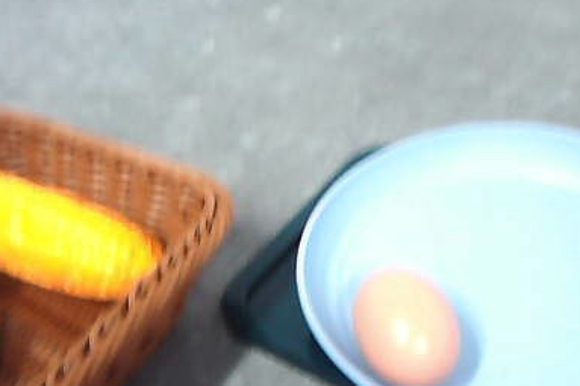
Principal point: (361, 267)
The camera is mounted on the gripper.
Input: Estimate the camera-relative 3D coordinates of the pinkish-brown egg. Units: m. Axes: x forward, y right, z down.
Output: (0.282, 0.019, 0.023)
